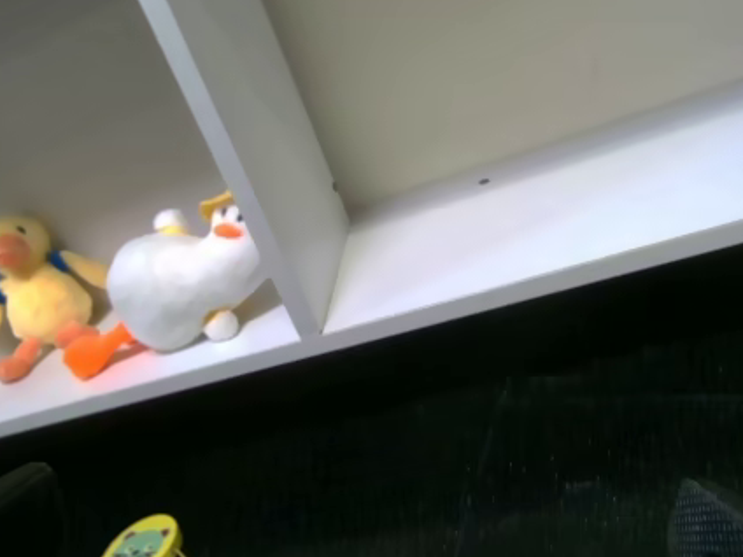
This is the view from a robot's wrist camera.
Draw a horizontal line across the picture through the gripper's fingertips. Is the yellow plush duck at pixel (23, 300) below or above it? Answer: above
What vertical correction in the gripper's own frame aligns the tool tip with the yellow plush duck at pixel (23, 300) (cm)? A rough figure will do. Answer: down by 13
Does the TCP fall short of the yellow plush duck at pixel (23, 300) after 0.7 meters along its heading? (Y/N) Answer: N
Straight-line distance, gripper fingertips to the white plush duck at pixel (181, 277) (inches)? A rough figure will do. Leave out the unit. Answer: 11
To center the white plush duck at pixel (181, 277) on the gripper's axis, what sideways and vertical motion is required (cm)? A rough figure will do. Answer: left by 10 / down by 7
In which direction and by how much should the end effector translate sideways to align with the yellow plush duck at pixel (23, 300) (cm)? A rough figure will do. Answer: left by 25
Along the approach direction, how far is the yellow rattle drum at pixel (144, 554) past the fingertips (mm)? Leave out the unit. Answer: 156
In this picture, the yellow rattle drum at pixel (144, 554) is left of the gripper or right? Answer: left
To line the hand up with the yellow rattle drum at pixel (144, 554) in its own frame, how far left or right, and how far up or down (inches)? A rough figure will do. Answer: left by 5 / down by 8
